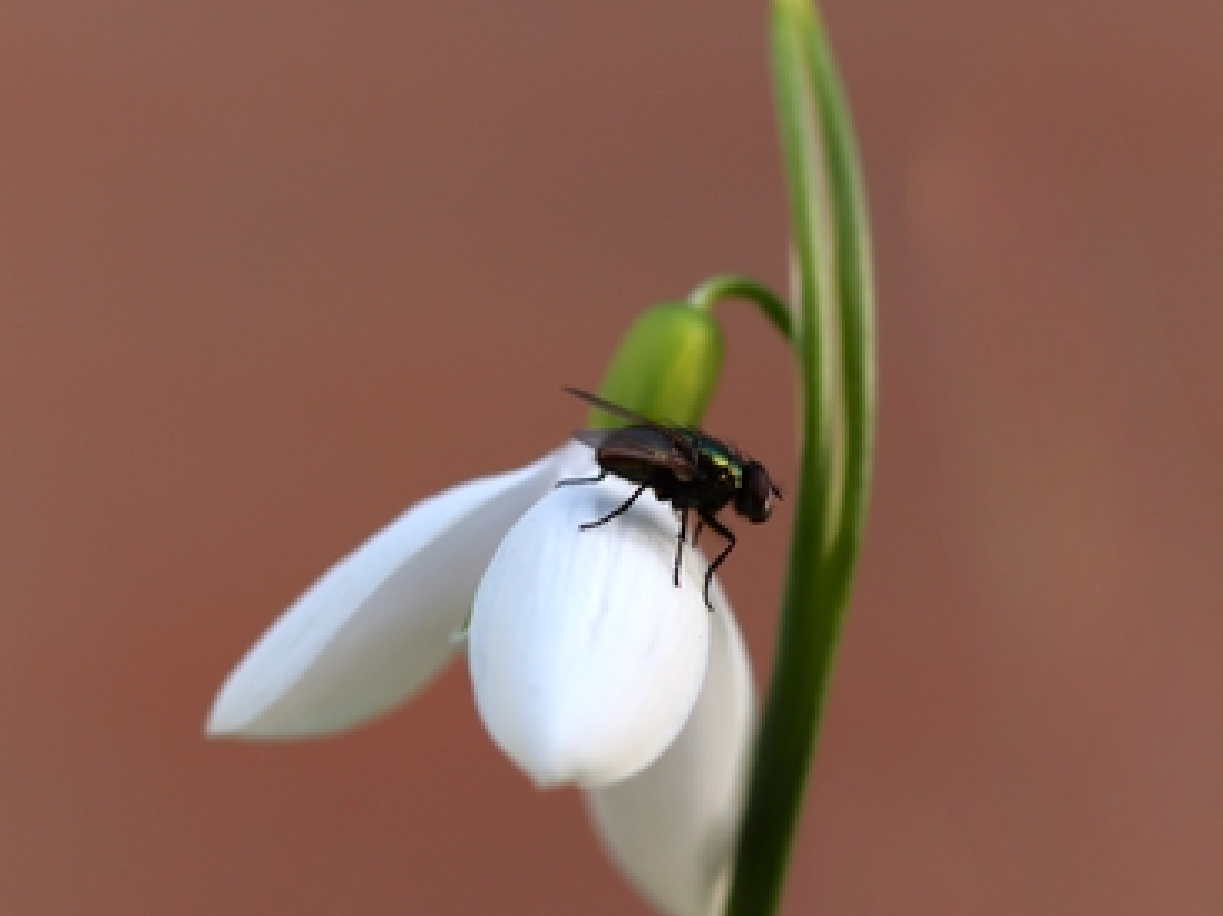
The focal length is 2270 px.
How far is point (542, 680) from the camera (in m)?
0.070
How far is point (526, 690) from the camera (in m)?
0.070
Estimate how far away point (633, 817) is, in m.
0.088
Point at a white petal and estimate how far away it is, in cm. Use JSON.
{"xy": [379, 616], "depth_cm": 8.0}
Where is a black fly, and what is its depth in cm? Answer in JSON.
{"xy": [676, 476], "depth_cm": 7.9}
